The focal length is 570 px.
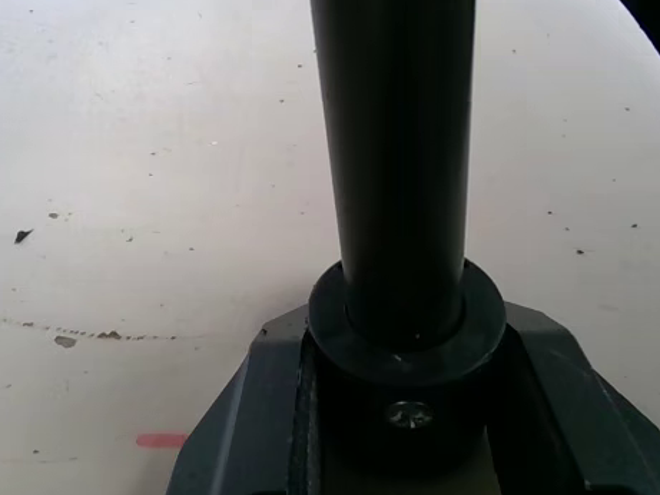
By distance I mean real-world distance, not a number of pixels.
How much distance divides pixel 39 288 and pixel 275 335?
0.068 m

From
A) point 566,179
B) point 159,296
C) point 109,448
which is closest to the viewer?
point 109,448

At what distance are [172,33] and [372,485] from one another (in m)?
0.179

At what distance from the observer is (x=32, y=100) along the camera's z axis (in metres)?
0.176

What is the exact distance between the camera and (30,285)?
0.121 meters

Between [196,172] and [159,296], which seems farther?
[196,172]

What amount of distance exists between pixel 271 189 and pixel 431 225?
0.080 metres

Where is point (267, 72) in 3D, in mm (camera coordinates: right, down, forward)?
(-20, -57, 185)

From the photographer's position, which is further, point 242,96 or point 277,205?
point 242,96

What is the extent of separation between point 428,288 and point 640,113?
5.20 inches

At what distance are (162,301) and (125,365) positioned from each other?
16 mm

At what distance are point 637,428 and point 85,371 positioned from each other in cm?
9.1

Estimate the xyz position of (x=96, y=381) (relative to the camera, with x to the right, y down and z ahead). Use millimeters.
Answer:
(-42, 24, 102)

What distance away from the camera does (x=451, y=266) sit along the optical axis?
0.234ft

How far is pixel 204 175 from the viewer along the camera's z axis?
0.146m

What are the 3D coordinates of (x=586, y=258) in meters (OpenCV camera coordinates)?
(0.057, 0.002, 0.122)

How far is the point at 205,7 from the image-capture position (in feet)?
0.732

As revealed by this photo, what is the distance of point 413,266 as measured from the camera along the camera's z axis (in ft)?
0.224

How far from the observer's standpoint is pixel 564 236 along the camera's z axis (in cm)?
12.7

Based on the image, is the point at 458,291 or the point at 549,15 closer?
the point at 458,291

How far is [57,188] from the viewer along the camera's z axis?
0.473 ft

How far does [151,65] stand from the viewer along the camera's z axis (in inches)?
7.51

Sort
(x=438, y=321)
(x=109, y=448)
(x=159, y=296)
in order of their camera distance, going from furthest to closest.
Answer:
(x=159, y=296) > (x=109, y=448) > (x=438, y=321)
